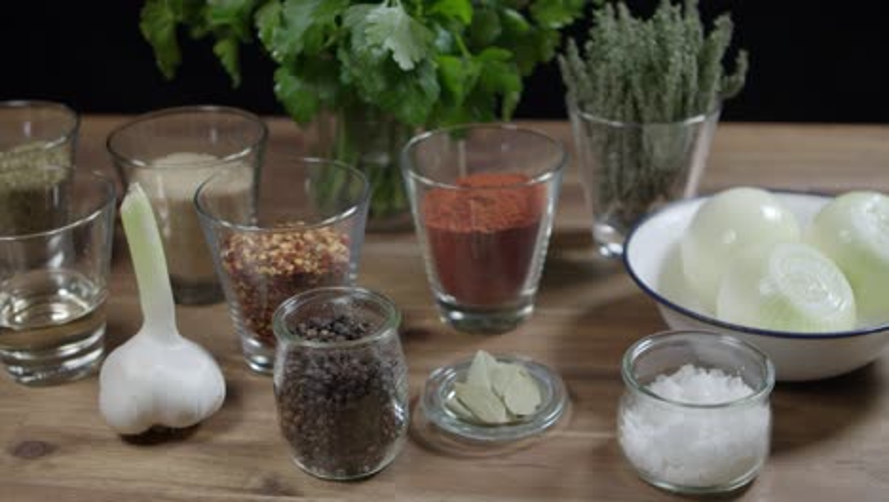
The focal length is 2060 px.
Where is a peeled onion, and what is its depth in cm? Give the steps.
Location: (785, 289)
Endpoints: (720, 284), (853, 299)
Size in pixels = √((853 - 720)² + (299 - 284)²) = 134 px
True size ≈ 6.2 cm
Distance from the camera = focal length × true size / size in pixels = 2060 × 6.2 / 134 = 95.3 cm
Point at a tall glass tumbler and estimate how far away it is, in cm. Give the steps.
Location: (282, 240)
Endpoints: (234, 324), (327, 160)
Size in pixels = √((327 - 234)² + (324 - 160)²) = 189 px
True size ≈ 9.2 cm
Distance from the camera = focal length × true size / size in pixels = 2060 × 9.2 / 189 = 100.3 cm
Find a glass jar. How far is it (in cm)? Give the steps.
Location: (340, 381)
Endpoints: (333, 288), (348, 478)
Size in pixels = √((348 - 333)² + (478 - 288)²) = 191 px
True size ≈ 8.5 cm
Distance from the camera = focal length × true size / size in pixels = 2060 × 8.5 / 191 = 91.7 cm
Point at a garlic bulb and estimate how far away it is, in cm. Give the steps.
Location: (156, 347)
Endpoints: (137, 185), (164, 424)
Size in pixels = √((164 - 137)² + (424 - 185)²) = 241 px
True size ≈ 11.2 cm
Distance from the camera = focal length × true size / size in pixels = 2060 × 11.2 / 241 = 95.7 cm
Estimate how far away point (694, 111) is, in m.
1.081
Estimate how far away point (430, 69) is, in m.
1.034
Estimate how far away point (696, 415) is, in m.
0.889
